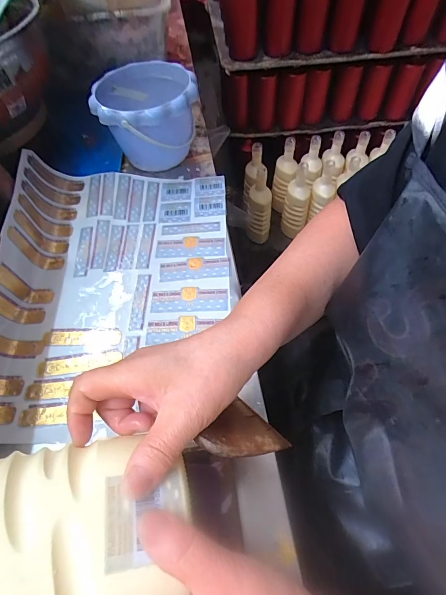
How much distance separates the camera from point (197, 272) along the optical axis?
449 mm

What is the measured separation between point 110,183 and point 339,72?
3.013 feet

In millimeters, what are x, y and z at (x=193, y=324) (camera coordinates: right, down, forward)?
(-35, 31, 405)

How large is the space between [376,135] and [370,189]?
0.973 meters

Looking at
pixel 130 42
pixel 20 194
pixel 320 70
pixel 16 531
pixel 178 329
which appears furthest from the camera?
pixel 320 70

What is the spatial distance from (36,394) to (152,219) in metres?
0.278

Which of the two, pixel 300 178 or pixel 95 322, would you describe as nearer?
pixel 95 322

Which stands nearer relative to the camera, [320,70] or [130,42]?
[130,42]

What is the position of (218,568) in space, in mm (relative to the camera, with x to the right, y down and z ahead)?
(-2, 140, 179)

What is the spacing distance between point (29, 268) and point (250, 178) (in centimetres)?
86.6

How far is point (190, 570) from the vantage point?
0.176 m

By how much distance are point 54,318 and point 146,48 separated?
55.9 centimetres

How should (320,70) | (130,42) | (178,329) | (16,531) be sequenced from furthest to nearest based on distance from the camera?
(320,70), (130,42), (178,329), (16,531)

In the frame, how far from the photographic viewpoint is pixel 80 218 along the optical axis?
506mm

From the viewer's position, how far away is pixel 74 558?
0.180 metres

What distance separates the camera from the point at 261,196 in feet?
3.515

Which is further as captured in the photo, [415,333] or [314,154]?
[314,154]

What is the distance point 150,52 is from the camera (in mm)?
672

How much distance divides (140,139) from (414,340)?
448mm

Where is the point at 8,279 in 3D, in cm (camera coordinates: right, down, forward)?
(-25.3, -2.1, 40.8)

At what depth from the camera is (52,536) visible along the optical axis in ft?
0.593

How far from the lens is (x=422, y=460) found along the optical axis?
193 millimetres

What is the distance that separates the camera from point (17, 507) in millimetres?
188
